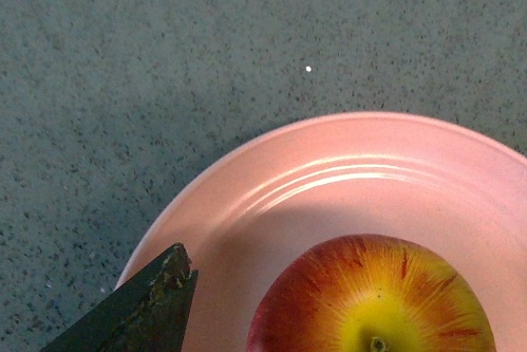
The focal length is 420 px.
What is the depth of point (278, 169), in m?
0.183
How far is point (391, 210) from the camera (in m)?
0.192
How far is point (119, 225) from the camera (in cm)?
19.2
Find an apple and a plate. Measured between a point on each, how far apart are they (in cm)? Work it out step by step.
Apple: pixel (369, 322), depth ≈ 10.9 cm
Plate: pixel (428, 181), depth ≈ 19.5 cm
Difference across the image ≈ 4.9 cm
Depth difference = 19.5 − 10.9 = 8.6 cm
Straight-line distance = √(difference across the image² + depth difference²) = √(4.9² + 8.6²) = 9.9 cm
